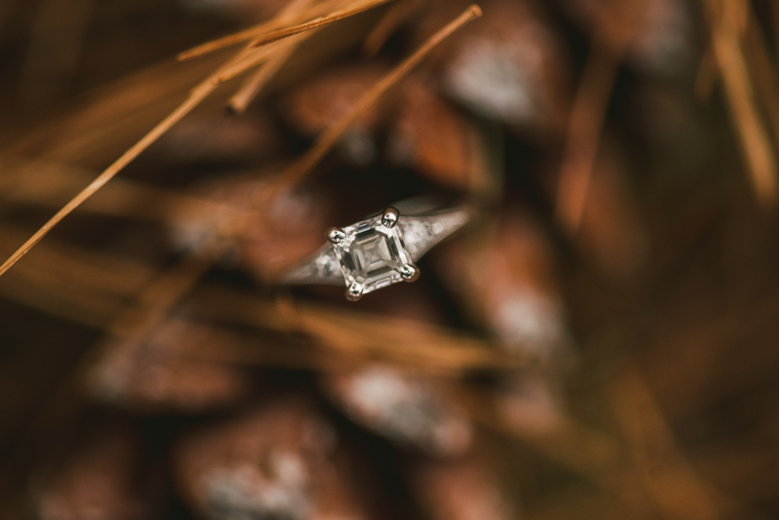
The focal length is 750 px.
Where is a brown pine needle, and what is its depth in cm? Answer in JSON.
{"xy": [368, 101], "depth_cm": 6.0}
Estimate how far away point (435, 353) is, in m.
0.07
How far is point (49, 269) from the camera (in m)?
0.08
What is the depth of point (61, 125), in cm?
7.5
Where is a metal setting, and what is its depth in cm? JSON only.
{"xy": [377, 251], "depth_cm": 6.2}
